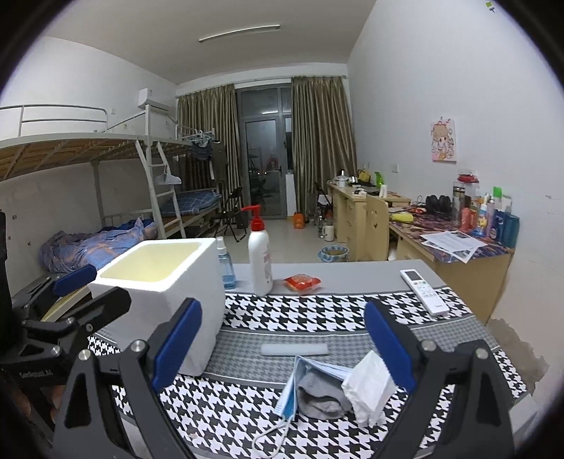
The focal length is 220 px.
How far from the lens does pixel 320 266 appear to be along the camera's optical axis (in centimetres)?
60.2

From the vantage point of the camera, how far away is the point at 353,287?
487 mm

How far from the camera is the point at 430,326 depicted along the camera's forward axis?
31.9 centimetres

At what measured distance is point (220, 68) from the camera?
3.023 meters

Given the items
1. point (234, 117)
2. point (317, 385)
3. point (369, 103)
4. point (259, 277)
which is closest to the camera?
point (317, 385)

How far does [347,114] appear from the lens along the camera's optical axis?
329.9cm

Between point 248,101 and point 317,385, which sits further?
point 248,101

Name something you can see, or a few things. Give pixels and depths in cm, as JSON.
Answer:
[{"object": "open-topped white foam box", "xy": [165, 282], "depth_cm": 22.4}, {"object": "white folded tissue pack", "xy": [368, 388], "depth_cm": 17.1}, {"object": "crumpled grey sock", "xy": [319, 394], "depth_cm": 20.1}, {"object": "white foam strip", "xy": [294, 350], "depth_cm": 31.1}, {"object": "pale blue pleated face mask", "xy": [290, 395], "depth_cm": 20.3}]

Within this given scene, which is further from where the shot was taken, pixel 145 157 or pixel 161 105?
pixel 161 105

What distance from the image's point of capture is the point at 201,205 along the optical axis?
3.253m

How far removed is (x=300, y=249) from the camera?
2699mm

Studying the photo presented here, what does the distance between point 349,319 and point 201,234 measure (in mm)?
3326

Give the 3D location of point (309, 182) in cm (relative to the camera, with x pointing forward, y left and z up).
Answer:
(372.7, -48.4, 103.0)

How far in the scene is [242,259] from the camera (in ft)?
8.234

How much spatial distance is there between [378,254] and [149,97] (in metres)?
3.779

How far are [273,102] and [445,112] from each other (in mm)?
3340

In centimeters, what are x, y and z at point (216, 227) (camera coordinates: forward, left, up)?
(349.5, 108.9, 22.3)

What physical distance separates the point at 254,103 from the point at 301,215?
2.367m
